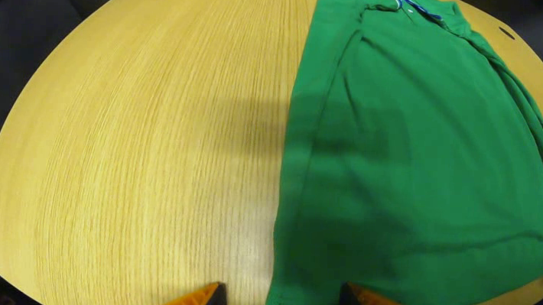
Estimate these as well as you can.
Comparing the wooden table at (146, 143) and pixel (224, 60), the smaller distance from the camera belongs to the wooden table at (146, 143).
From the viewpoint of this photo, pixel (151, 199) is 17.8 centimeters away.
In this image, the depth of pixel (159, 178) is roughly 18.6 centimeters.
